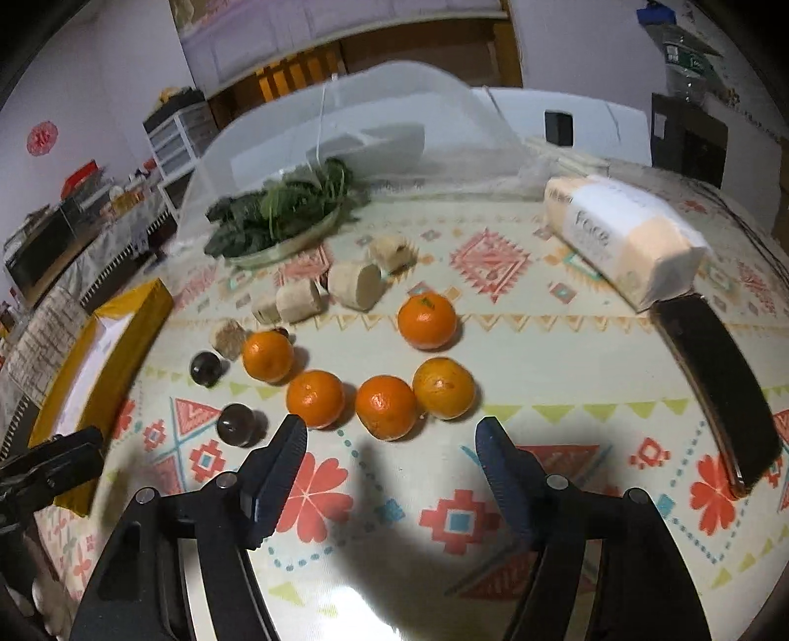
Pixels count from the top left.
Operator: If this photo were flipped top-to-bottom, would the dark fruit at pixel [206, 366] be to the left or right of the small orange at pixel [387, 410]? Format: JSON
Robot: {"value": "left"}
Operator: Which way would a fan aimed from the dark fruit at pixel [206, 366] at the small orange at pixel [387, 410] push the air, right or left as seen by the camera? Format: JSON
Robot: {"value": "right"}
